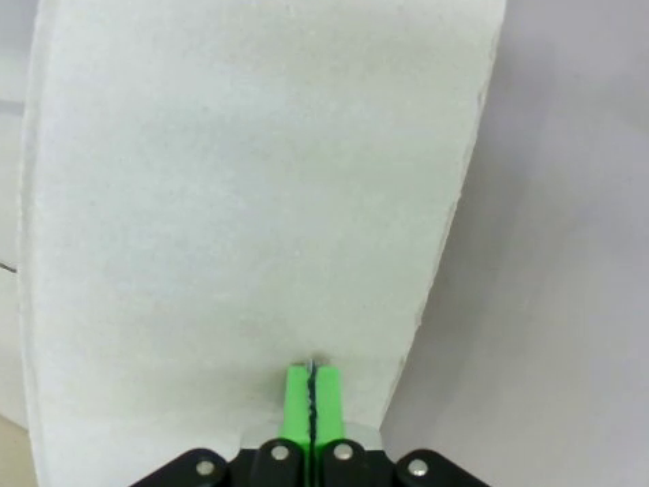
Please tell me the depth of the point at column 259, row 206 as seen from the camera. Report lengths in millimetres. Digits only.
119

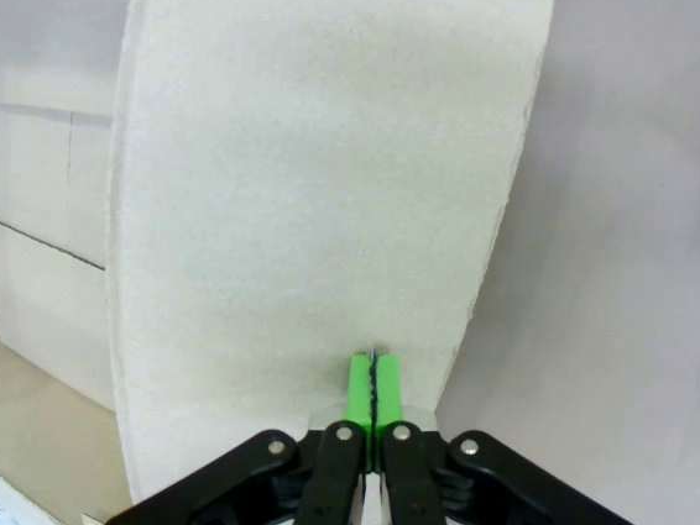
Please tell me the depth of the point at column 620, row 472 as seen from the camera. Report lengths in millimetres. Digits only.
220

